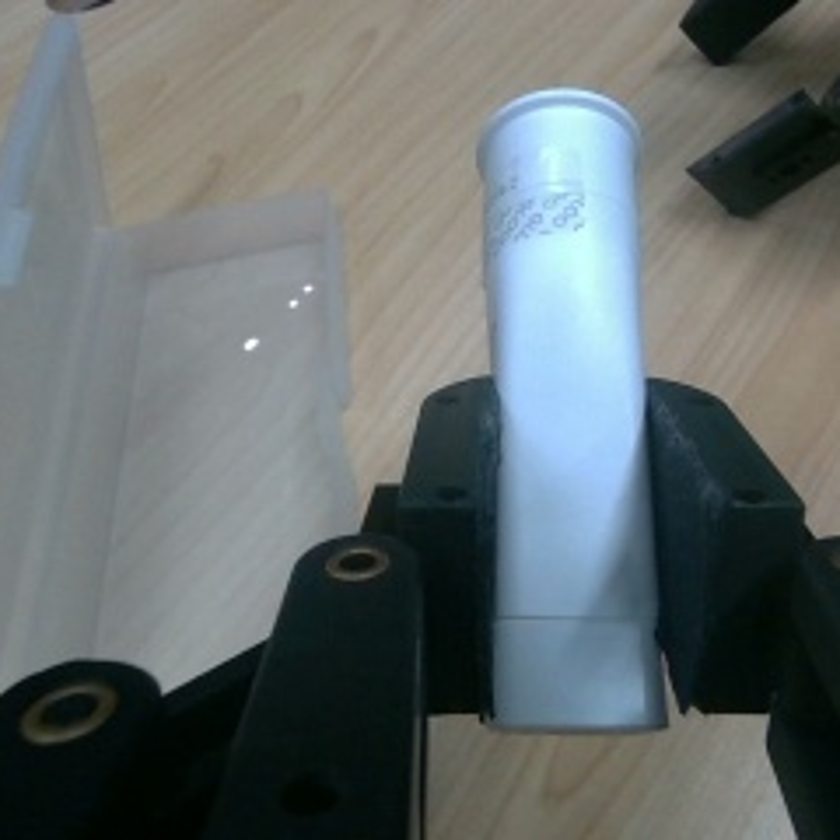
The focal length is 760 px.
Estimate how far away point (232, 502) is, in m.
0.204
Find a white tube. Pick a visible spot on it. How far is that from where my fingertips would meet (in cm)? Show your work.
Where the fingertips would meet: at (562, 470), depth ≈ 11.4 cm
White tube: at (561, 369), depth ≈ 10.0 cm
Ahead = object depth - fingertip depth = 10.0 - 11.4 = -1.4 cm
Right of the fingertips ≈ -0.1 cm
Down from the fingertips ≈ -1.4 cm
Total distance = √(ahead² + right² + down²) = √((-1.4)² + (-0.1)² + (-1.4)²) = 2.0 cm
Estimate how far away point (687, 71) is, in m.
0.281
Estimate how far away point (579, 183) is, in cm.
11.3
